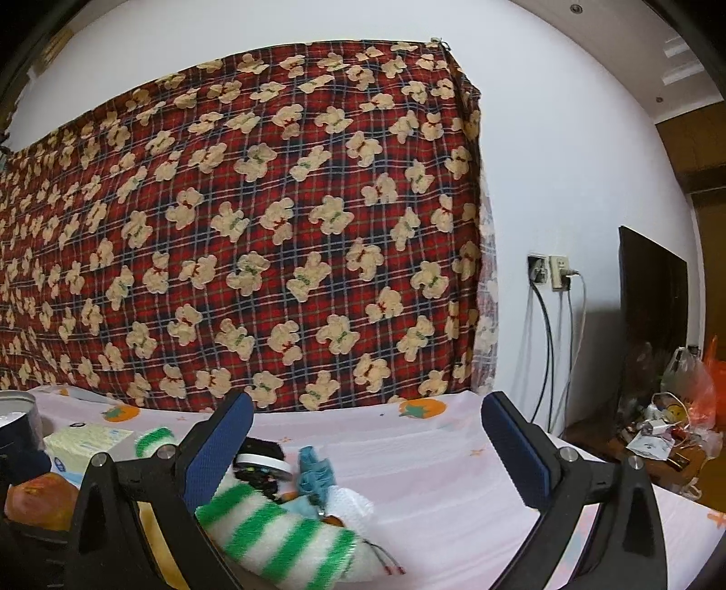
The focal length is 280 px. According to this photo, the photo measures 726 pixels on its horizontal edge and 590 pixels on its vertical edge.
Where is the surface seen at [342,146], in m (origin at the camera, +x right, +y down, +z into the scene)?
(-0.045, -0.310, 0.453)

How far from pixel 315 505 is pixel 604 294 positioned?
0.959 m

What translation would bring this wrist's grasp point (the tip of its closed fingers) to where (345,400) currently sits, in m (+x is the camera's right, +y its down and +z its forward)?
(-0.042, 0.131, 0.385)

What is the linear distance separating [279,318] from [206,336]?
137 millimetres

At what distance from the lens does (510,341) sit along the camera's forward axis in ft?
1.944

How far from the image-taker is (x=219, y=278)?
0.421 meters

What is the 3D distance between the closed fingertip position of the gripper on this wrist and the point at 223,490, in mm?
146

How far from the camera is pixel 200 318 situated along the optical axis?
0.419m

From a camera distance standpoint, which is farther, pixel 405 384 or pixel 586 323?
pixel 586 323

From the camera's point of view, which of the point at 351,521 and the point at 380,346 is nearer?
the point at 351,521

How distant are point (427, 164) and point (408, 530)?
610 millimetres

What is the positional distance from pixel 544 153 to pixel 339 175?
0.637 metres

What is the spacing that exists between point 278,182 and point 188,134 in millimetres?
249

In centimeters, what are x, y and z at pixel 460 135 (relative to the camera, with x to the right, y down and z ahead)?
(20.8, -39.3, 50.3)

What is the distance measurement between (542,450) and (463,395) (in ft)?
1.642

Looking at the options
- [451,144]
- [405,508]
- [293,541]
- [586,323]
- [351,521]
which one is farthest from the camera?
[586,323]

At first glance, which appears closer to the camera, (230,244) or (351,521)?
(351,521)

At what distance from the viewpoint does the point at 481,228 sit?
0.482 m

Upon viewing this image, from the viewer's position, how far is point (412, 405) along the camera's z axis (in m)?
0.507

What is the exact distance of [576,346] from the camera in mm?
628

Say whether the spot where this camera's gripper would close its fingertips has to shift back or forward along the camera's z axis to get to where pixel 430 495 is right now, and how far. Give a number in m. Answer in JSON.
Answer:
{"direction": "forward", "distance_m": 0.112}

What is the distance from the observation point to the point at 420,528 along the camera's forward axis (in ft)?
0.630

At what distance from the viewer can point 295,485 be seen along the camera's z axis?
0.875 ft

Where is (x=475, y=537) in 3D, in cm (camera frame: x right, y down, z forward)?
(9.4, 19.4, 16.9)

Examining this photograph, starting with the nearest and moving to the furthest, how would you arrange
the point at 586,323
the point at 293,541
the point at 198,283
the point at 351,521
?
1. the point at 293,541
2. the point at 351,521
3. the point at 198,283
4. the point at 586,323

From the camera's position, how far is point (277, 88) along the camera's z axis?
1.402ft

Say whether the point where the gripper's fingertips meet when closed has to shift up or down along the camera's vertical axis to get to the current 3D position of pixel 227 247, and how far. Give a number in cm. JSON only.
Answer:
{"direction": "up", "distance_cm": 14.8}
